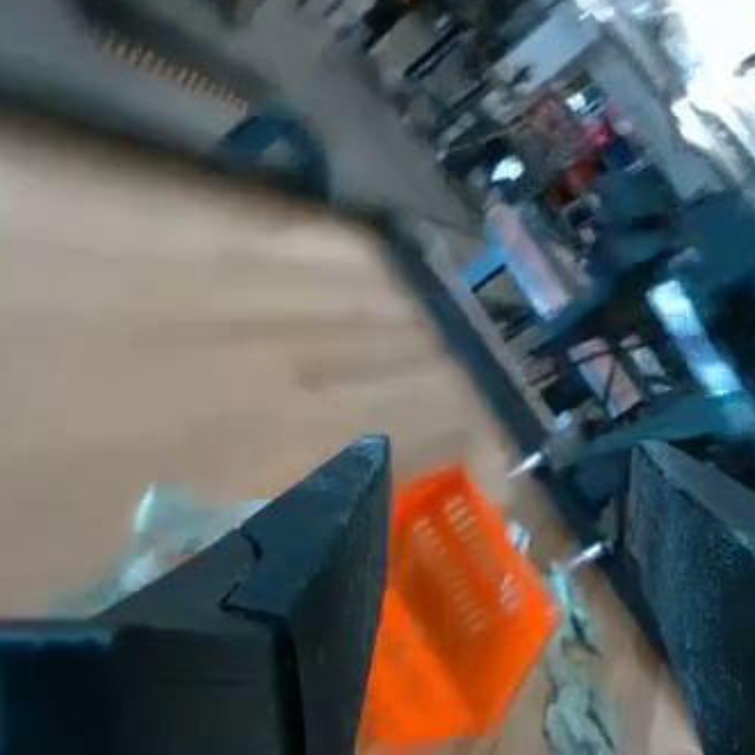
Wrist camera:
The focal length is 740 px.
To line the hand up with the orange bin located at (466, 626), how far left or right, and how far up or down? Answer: Left: 0.4 centimeters, down: 25.6 centimeters.
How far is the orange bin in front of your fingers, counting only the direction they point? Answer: 27.0 centimeters.
